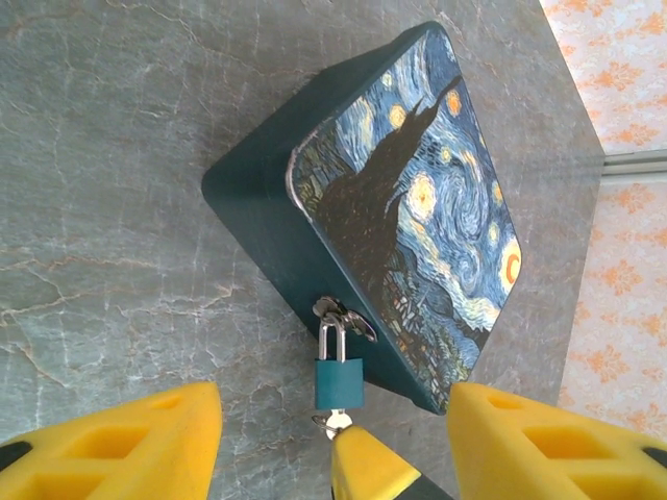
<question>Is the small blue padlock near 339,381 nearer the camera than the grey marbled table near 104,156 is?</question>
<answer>Nope.</answer>
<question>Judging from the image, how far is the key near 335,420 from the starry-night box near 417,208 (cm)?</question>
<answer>The real-world distance between the key near 335,420 and the starry-night box near 417,208 is approximately 11.2 centimetres.</answer>
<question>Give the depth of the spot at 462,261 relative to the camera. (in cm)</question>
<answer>The distance between the lens and the spot at 462,261 is 22.4 centimetres.</answer>
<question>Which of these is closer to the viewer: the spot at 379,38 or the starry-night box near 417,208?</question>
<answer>Between the spot at 379,38 and the starry-night box near 417,208, the one more in the foreground is the starry-night box near 417,208.</answer>
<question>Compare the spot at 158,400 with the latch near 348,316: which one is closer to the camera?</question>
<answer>Between the spot at 158,400 and the latch near 348,316, the one closer to the camera is the spot at 158,400.</answer>
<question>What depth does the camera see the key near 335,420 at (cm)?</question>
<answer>The camera sees the key near 335,420 at a depth of 20.5 centimetres.</answer>
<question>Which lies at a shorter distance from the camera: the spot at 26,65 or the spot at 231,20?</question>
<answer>Of the spot at 26,65 and the spot at 231,20, the shallower in depth is the spot at 26,65.</answer>
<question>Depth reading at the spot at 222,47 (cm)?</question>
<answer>The spot at 222,47 is at a depth of 20.2 centimetres.</answer>
